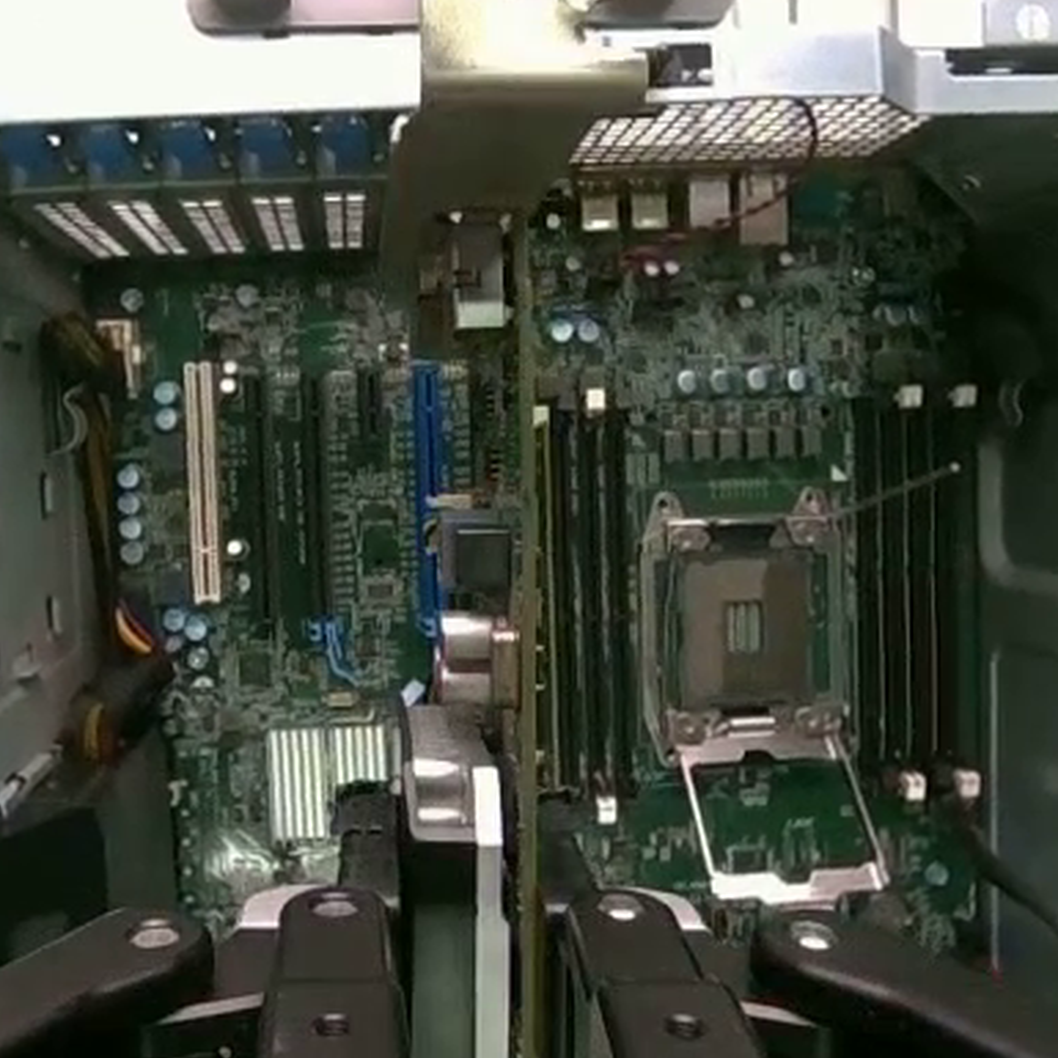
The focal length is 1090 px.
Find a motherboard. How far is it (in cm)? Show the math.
Position in the image: (751, 416)
Edge pixels: (122, 577), (971, 560)
Size in pixels = sqrt((971 - 122)**2 + (577 - 560)**2) = 849 px
True size ~ 31.8 cm
Depth = focal length * true size / size in pixels = 1090 * 31.8 / 849 = 40.8 cm
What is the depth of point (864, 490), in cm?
40.4
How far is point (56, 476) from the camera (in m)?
0.353
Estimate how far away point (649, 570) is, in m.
0.402
